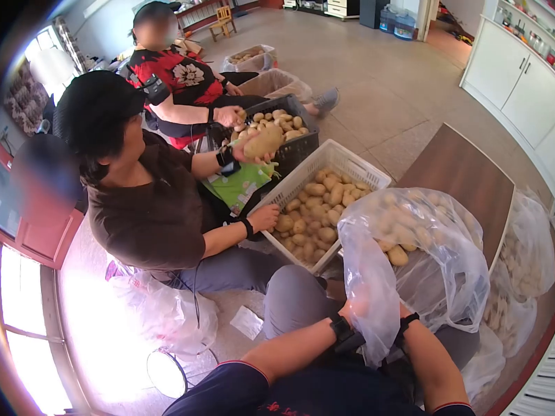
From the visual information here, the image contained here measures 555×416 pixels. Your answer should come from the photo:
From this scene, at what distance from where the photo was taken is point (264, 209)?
73.7cm

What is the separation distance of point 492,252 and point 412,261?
1.428 feet

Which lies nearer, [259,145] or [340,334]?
[340,334]

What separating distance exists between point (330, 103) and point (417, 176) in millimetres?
694

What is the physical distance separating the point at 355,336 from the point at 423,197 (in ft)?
1.718

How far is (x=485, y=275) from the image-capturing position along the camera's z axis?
1.229 ft

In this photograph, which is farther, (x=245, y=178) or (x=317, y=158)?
(x=317, y=158)

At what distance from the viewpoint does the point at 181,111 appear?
806mm

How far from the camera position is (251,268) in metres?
0.552

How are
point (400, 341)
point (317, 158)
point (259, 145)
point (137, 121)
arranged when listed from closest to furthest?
1. point (137, 121)
2. point (400, 341)
3. point (259, 145)
4. point (317, 158)

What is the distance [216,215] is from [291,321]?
49.8 cm

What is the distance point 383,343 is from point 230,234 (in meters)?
0.480

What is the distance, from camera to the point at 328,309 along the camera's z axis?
44.3cm

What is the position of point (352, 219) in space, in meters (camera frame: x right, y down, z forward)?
(0.205, 0.031, 0.560)

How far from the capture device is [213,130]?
40.66 inches

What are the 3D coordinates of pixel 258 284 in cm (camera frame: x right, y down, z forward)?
(-5.4, 20.2, 54.3)

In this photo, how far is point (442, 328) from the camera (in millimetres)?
406

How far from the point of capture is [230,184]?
751mm

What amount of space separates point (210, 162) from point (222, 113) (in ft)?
1.150

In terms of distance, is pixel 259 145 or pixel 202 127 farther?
pixel 202 127

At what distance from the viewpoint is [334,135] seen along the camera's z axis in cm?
121.1

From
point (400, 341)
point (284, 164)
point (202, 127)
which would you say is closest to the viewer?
point (400, 341)

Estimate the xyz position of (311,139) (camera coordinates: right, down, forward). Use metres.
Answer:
(0.144, -0.302, 0.901)
